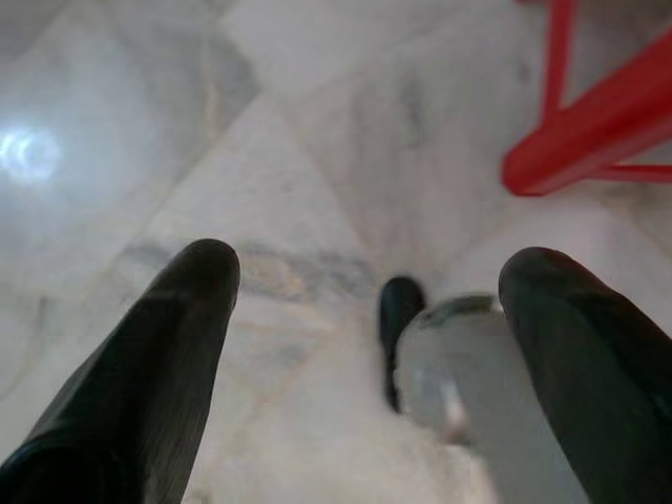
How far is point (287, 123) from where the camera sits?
2.137 ft

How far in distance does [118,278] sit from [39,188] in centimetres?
20.0

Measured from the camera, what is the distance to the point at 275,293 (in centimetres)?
62.9

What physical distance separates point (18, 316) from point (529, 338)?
0.790 m

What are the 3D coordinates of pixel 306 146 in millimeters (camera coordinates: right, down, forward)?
(-53, -162, 648)

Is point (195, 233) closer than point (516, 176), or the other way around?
point (516, 176)

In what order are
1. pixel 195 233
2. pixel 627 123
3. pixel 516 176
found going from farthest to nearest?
pixel 195 233, pixel 516 176, pixel 627 123

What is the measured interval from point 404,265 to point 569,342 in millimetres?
547

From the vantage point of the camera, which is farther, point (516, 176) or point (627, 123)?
point (516, 176)

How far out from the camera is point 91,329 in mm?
647

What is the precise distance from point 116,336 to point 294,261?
0.566m

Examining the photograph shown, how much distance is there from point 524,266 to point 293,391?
57.8cm

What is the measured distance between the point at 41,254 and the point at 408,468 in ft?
2.133

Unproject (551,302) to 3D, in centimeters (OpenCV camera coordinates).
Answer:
(4.0, 1.0, 8.0)

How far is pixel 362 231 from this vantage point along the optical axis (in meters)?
0.624

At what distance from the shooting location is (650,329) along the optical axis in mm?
65

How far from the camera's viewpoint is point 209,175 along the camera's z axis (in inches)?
25.87

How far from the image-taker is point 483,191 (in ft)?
2.071

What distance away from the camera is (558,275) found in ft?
0.278

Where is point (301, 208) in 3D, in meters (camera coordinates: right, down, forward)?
(-0.058, -0.065, 0.631)

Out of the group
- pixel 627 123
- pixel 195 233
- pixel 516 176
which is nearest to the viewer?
pixel 627 123

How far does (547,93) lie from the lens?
517 millimetres

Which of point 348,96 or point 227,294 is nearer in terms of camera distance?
point 227,294
